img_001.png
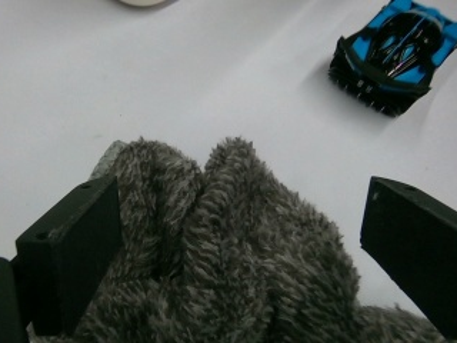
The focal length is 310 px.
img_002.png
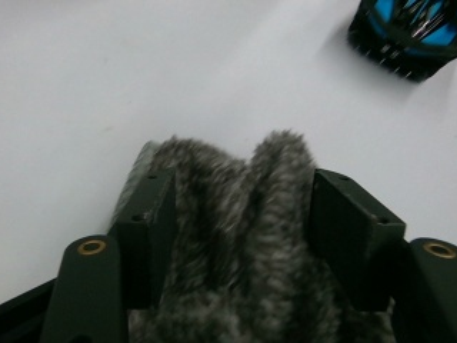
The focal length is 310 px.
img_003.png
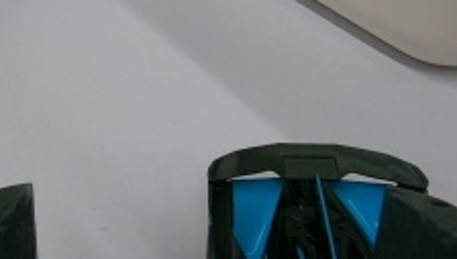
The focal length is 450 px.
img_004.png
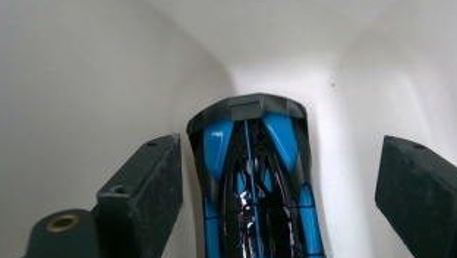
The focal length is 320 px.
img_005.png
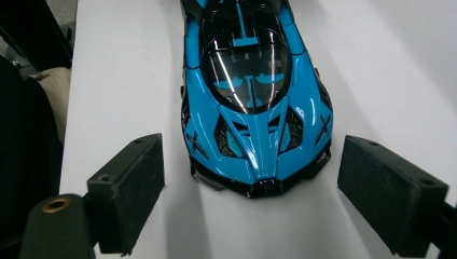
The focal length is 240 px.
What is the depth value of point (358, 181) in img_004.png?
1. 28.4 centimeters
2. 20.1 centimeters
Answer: 2
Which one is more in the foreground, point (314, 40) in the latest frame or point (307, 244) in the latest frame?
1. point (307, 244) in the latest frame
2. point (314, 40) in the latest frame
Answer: 1
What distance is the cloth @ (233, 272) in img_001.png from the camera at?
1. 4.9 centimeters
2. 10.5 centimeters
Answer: 2
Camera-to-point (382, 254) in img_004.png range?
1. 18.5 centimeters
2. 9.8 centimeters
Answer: 1
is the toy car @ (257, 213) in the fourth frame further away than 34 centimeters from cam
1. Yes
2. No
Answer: 2
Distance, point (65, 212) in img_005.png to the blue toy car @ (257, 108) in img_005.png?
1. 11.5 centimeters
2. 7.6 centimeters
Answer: 2
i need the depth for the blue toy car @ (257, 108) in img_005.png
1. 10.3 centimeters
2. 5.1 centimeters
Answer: 1
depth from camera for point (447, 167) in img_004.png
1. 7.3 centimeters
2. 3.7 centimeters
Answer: 1
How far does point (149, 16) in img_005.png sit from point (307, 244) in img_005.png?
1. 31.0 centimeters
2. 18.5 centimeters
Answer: 2
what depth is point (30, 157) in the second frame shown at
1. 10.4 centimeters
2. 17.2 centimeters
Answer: 2
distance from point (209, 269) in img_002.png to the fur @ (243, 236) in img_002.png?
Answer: 1.6 centimeters
